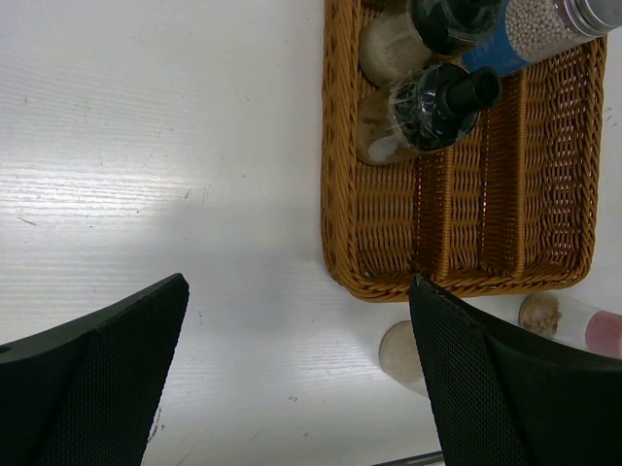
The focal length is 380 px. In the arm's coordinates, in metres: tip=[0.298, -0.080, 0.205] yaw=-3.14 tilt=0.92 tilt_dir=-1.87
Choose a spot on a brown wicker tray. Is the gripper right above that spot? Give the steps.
Brown wicker tray: pixel (493, 216)
Spot straight below the gripper: (225, 251)
Error right in the picture ~ 0.268 m
Error up in the picture ~ 0.035 m
Picture right, in the arm's axes = (cos(yaw), sin(yaw)) = (cos(-3.14), sin(-3.14)) = (-1.000, -0.002)
Picture up, in the arm's axes = (-sin(yaw), cos(yaw)) = (0.002, -1.000)
Move = error right * picture right + error up * picture up = 0.268 * (-1.000, -0.002) + 0.035 * (0.002, -1.000) = (-0.268, -0.036) m
New position = tip + move = (0.298, -0.080) + (-0.268, -0.036) = (0.030, -0.116) m
Distance to move = sqrt((-0.268)**2 + (-0.036)**2) = 0.270 m
Lined up (within 0.02 m)? 0.270 >= 0.02, so no
